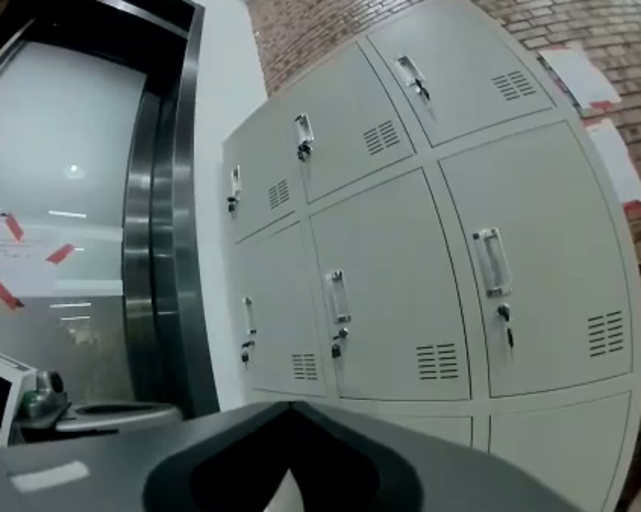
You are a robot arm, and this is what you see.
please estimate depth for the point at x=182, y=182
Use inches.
25.1 inches

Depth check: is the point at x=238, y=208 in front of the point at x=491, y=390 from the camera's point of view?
no

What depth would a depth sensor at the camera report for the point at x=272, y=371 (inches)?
21.4 inches

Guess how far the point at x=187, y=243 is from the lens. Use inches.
23.4 inches

